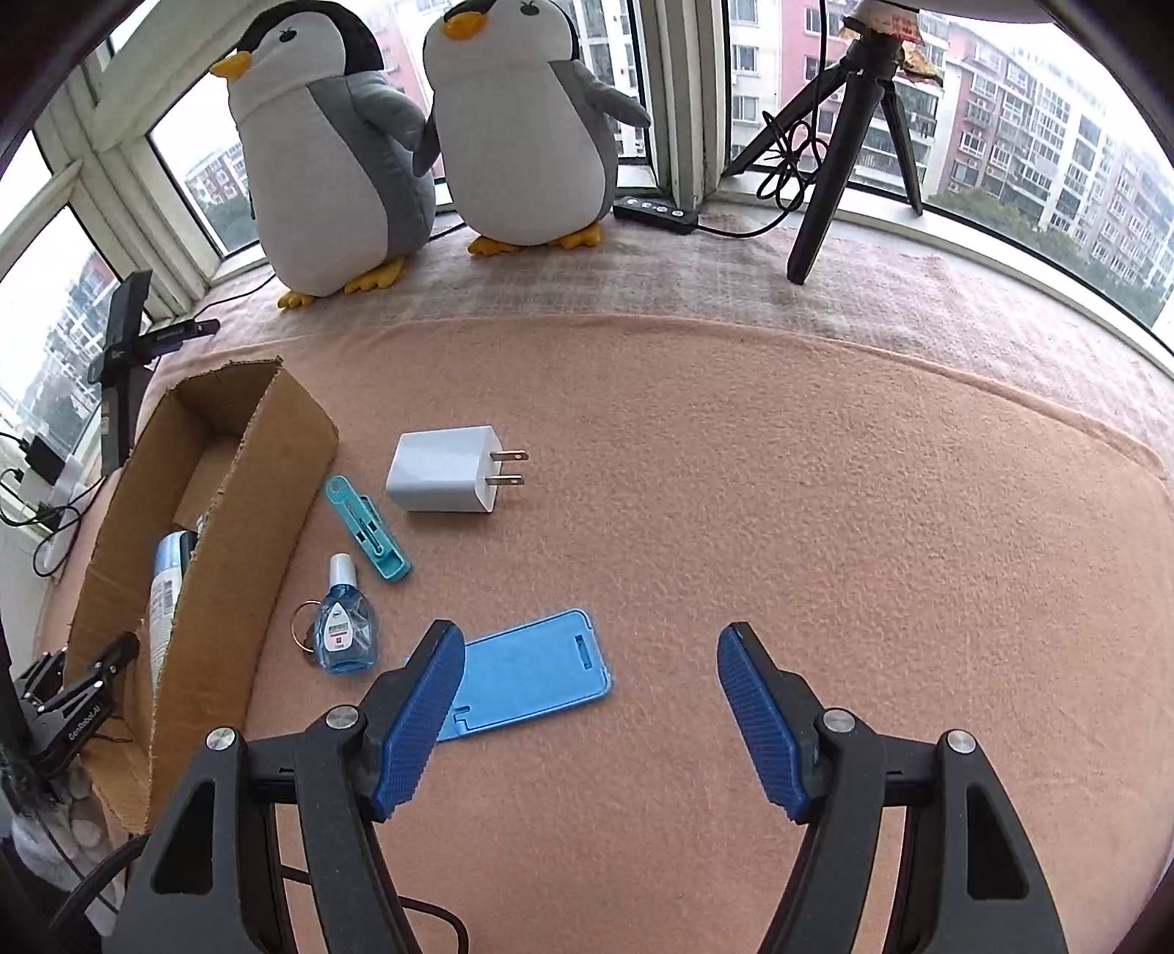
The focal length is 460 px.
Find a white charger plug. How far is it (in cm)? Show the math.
Pixel: (448, 472)
Edge pixels: (455, 513), (457, 428)
Size in the image = sqrt((457 - 455)^2 + (513 - 428)^2) = 85 px
Real size ≈ 3.9 cm
Depth = focal length * real size / size in the image = 460 * 3.9 / 85 = 21.1 cm
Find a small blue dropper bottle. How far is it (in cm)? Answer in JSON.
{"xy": [343, 628], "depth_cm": 16.9}
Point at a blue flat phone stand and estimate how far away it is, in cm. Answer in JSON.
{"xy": [525, 672], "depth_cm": 16.5}
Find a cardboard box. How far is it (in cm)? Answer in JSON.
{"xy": [221, 558], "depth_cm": 15.4}
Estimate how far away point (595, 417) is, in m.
0.225
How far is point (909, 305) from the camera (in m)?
0.253
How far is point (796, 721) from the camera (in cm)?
7.2
